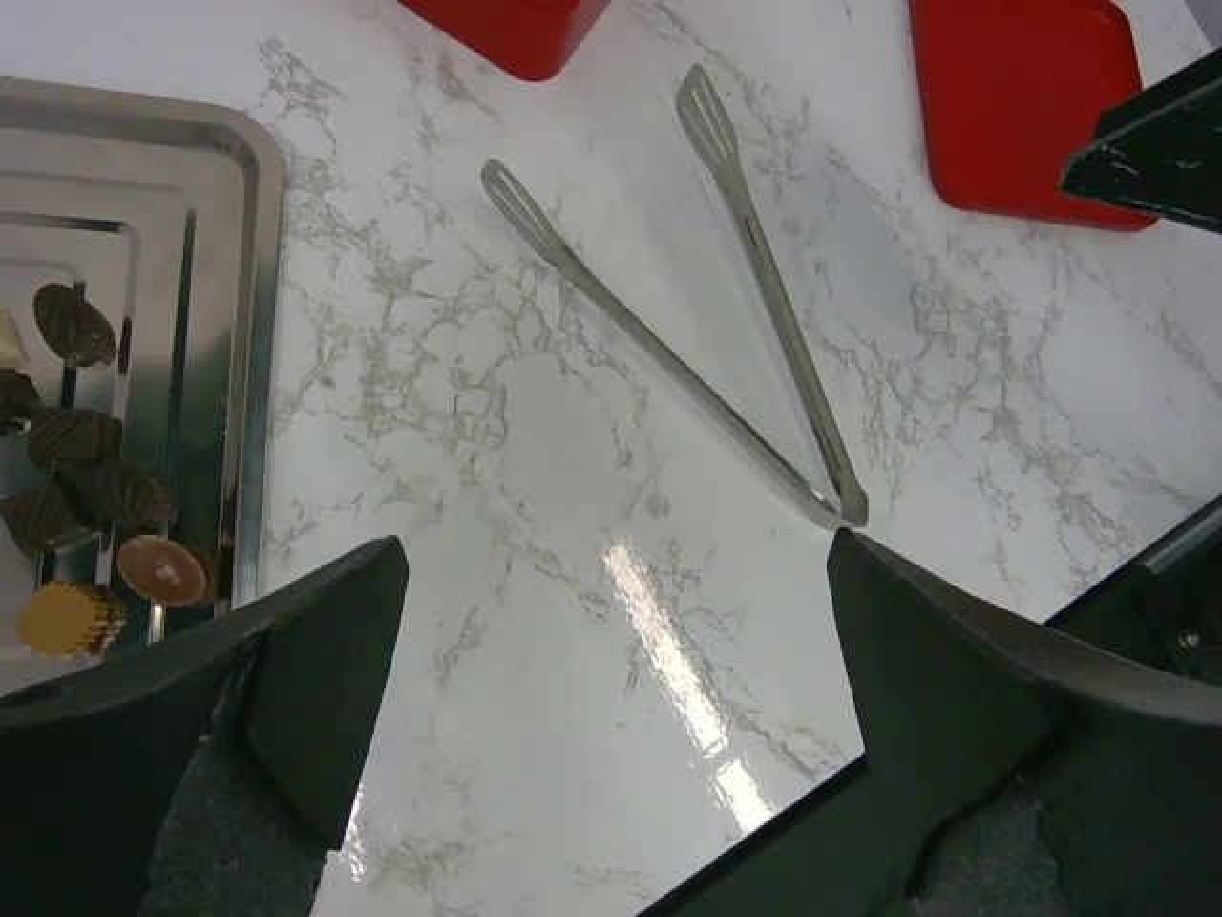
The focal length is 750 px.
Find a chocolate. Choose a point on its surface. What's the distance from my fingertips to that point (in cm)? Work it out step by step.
Where the fingertips would meet: pixel (613, 554), depth ≈ 14.9 cm
Chocolate: pixel (79, 333), depth ≈ 32.9 cm
Ahead = object depth - fingertip depth = 32.9 - 14.9 = 18.0 cm
Right of the fingertips ≈ -24.0 cm
Down from the fingertips ≈ -7.5 cm
Distance = √(ahead² + right² + down²) = √(18.0² + (-24.0)² + (-7.5)²) = 30.9 cm
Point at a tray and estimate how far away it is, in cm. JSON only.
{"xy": [142, 201], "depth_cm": 35.9}
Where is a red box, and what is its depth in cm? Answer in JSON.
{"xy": [527, 37], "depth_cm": 39.3}
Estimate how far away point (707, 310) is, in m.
0.427
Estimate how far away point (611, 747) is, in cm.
36.6
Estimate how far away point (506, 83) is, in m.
0.423
